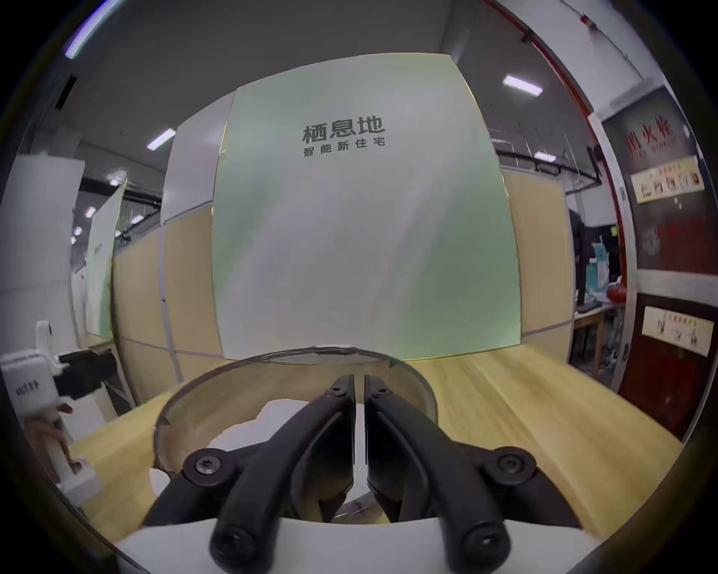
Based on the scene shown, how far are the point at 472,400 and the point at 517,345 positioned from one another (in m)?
0.36

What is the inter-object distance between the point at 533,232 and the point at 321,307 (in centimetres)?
82.2

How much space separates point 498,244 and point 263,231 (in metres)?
0.80

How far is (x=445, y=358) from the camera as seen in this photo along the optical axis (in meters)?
0.61

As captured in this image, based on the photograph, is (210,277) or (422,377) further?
(210,277)

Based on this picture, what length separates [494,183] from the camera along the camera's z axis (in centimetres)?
58.3

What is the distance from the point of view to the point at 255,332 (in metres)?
0.71

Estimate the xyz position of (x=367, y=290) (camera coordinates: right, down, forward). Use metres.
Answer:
(0.025, 0.009, 0.654)

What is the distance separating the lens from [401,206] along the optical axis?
63.1cm

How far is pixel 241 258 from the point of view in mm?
698

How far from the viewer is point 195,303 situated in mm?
744

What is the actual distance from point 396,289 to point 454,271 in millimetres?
190

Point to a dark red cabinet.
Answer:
(669,312)

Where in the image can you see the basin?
[183, 404]

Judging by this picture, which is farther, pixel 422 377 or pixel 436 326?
pixel 436 326

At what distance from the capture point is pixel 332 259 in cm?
66.2

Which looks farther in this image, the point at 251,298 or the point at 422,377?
the point at 251,298

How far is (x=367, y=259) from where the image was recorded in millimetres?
650

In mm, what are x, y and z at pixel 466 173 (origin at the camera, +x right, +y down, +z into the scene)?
(367, -390, 597)
